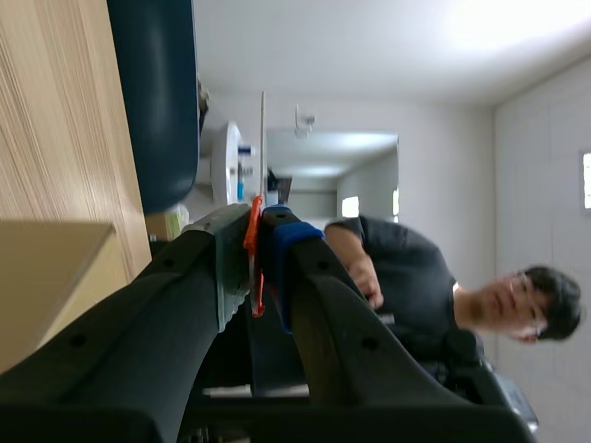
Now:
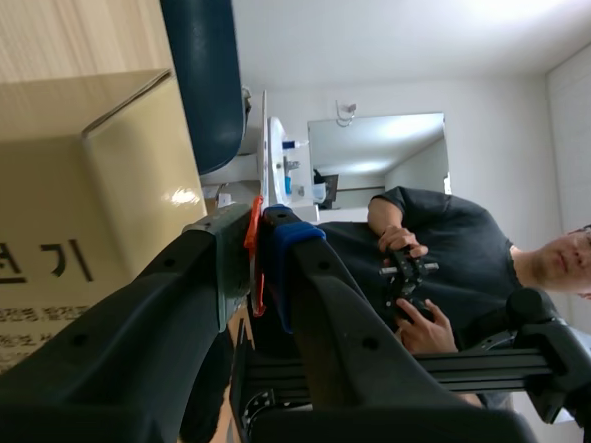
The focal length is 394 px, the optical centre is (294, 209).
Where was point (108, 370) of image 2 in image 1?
on the gripper
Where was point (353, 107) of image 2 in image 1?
[311, 119]
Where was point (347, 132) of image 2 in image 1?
[303, 141]
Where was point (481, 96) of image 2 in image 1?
[434, 122]
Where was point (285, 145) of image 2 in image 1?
[241, 151]
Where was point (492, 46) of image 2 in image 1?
[448, 78]
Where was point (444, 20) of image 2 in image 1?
[406, 49]
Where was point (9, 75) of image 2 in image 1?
out of view
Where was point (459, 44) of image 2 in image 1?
[418, 72]
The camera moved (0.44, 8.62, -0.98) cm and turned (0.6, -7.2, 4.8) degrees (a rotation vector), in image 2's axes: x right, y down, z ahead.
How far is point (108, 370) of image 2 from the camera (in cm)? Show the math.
Same point in image 1: it moves with the camera, so can't triangulate
Depth ~ 6.0 cm
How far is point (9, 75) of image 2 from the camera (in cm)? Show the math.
Same point in image 1: out of view, so can't triangulate
Depth ~ 22.8 cm
